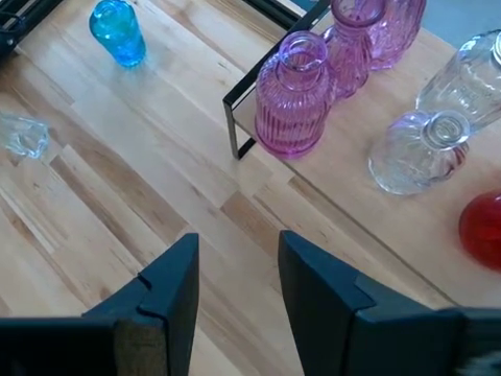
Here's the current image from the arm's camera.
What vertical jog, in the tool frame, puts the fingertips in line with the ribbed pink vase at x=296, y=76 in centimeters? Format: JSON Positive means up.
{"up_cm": 4.6}
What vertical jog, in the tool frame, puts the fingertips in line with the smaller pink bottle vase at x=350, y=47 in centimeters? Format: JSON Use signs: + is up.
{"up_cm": 6.6}
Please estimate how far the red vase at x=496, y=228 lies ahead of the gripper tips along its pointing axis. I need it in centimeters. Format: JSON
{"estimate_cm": 13.2}
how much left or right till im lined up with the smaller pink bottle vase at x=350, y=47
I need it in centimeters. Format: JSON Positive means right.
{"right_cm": 9.9}
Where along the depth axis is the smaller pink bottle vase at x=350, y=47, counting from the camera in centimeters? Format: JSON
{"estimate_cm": 25.8}
